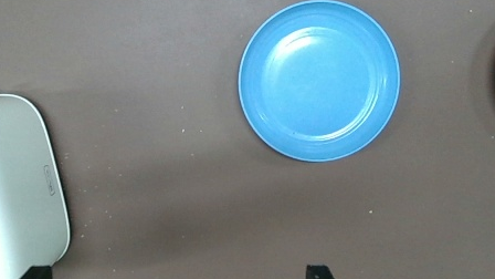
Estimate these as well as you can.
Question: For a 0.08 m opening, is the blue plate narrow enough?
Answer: No.

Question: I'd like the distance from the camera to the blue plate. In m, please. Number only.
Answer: 0.539

